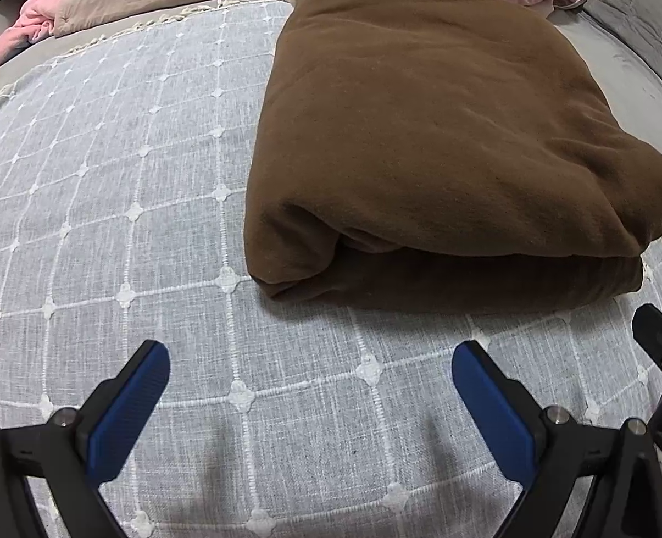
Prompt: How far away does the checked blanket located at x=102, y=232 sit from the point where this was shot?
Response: The checked blanket located at x=102, y=232 sits about 19.3 cm away.

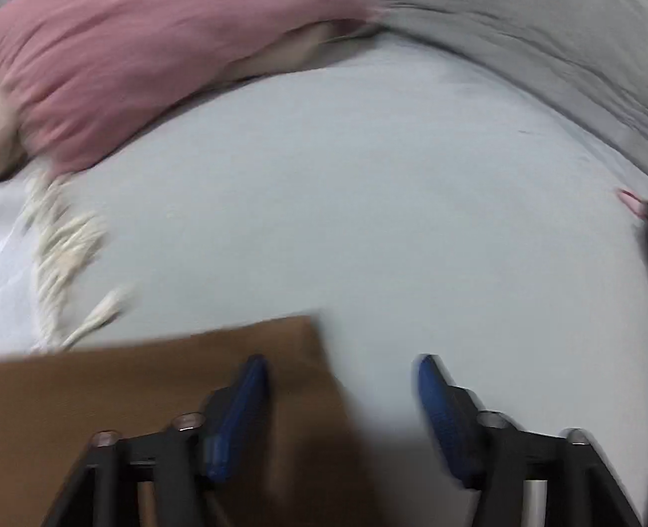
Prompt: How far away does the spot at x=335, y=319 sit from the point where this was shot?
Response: The spot at x=335, y=319 sits about 13.5 cm away.

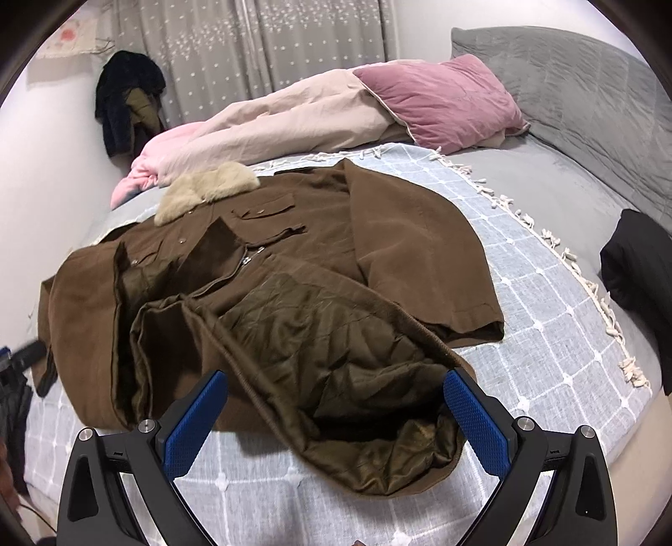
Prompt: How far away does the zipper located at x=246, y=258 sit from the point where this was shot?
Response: The zipper located at x=246, y=258 sits about 33.2 cm away.

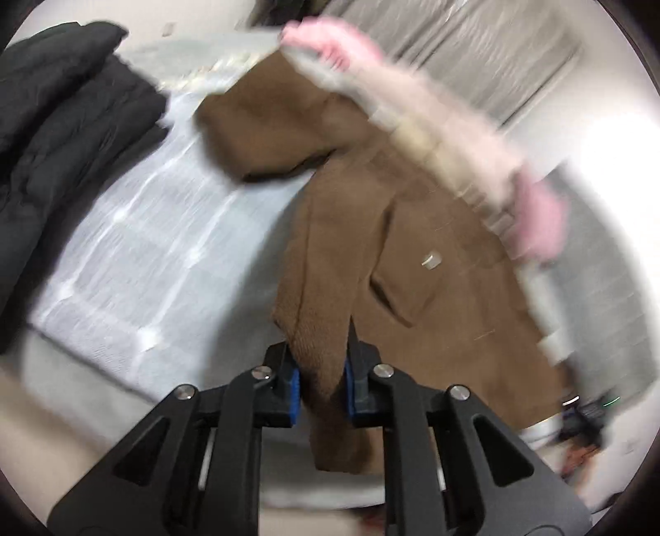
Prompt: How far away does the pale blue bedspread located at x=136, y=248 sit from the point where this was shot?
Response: The pale blue bedspread located at x=136, y=248 sits about 13.5 cm away.

